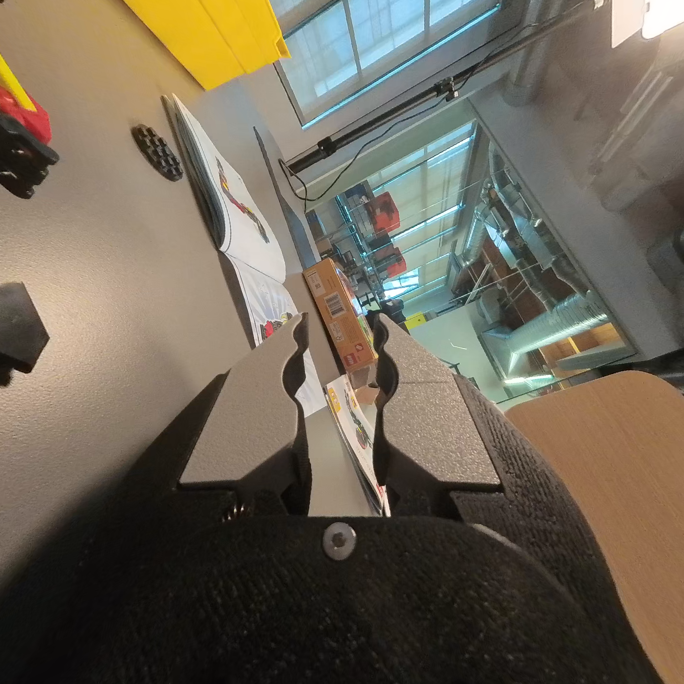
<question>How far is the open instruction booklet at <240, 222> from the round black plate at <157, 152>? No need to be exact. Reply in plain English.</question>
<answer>Straight line: 7 centimetres.</answer>
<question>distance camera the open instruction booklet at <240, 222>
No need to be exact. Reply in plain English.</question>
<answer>It's roughly 23 centimetres from the lens.</answer>
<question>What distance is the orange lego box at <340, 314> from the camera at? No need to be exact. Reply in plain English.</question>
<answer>Approximately 40 centimetres.</answer>
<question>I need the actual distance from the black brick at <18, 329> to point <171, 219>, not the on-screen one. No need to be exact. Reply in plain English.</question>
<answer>Roughly 12 centimetres.</answer>
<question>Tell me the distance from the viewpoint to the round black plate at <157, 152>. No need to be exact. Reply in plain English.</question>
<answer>The round black plate at <157, 152> sits about 17 centimetres away.</answer>
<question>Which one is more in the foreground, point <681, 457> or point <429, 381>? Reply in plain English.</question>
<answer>Point <429, 381> is closest.</answer>
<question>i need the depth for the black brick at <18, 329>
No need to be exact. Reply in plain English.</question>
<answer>About 7 centimetres from the camera.</answer>
